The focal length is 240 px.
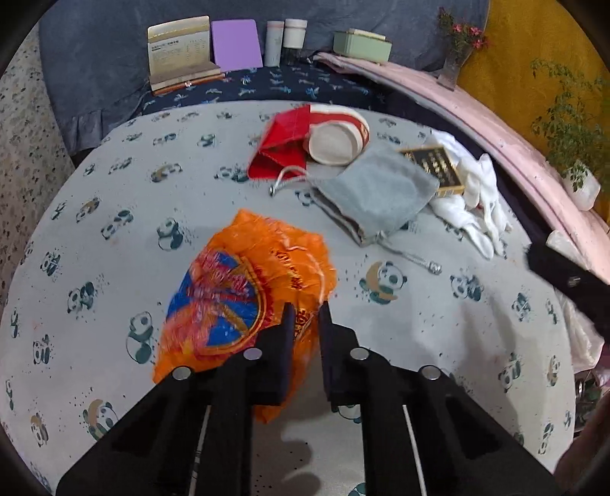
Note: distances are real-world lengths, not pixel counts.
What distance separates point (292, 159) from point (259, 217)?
8.2cm

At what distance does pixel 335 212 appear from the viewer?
0.617ft

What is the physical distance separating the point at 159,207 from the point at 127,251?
0.05m

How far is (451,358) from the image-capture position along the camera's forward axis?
0.408 feet

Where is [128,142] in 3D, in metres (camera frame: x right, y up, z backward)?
(-0.263, 0.156, -0.247)

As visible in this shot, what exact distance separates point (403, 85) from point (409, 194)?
523 mm

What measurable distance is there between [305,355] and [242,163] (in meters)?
0.19

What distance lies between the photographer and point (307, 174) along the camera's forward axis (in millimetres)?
210

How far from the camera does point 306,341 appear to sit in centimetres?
11.5

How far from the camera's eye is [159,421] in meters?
0.04

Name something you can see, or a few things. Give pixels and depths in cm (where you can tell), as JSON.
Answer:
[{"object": "panda-print table", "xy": [95, 229]}, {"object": "red paper cup", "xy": [336, 137], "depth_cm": 20.3}, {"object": "grey drawstring pouch", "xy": [381, 191], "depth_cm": 19.1}, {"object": "crumpled orange wrapper", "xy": [248, 275], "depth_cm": 12.4}, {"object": "red packet", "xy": [282, 149], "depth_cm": 20.1}]

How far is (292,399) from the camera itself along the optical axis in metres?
0.11

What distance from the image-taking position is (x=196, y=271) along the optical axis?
0.416 feet

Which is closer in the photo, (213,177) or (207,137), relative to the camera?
(213,177)

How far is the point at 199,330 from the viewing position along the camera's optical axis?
0.350 ft

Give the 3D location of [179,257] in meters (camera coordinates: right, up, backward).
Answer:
(-0.088, -0.007, -0.148)

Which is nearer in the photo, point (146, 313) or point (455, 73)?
point (146, 313)

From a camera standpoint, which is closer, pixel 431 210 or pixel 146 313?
pixel 146 313
